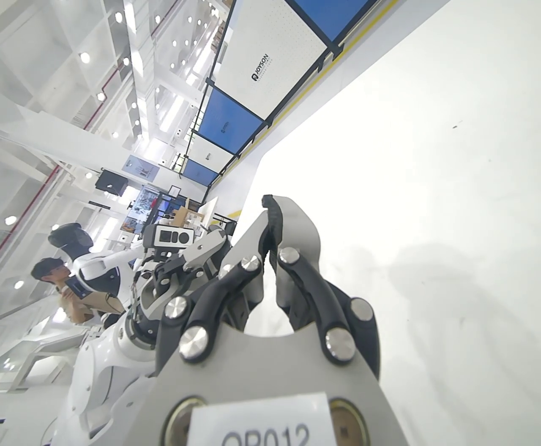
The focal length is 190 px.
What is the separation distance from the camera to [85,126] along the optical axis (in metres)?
3.79

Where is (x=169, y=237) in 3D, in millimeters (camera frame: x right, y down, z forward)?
(-168, 42, 276)

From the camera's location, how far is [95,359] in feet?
0.72

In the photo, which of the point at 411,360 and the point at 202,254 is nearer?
the point at 411,360

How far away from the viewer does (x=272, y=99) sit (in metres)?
2.46

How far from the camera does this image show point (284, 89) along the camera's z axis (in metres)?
2.35

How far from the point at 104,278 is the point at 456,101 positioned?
65.09 inches

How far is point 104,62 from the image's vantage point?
3.68 m

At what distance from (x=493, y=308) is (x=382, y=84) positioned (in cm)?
33.4

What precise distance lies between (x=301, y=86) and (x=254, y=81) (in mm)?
613

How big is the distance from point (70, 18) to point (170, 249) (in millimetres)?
5224

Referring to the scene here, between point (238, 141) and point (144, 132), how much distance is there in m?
3.41

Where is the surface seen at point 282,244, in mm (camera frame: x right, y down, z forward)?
(0, 18, 98)

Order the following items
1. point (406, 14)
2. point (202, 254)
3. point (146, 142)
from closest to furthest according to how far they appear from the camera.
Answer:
1. point (202, 254)
2. point (406, 14)
3. point (146, 142)

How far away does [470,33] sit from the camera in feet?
0.70

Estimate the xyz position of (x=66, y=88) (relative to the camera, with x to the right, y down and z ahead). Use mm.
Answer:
(-3919, -2186, 3371)

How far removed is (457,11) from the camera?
0.24m

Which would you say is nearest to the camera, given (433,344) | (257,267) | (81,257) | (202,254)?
(257,267)

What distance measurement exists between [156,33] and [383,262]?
250.98 inches

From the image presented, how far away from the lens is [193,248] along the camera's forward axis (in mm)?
205

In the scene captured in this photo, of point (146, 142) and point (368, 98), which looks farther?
point (146, 142)

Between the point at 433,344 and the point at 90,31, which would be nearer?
the point at 433,344

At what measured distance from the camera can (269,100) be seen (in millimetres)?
2483
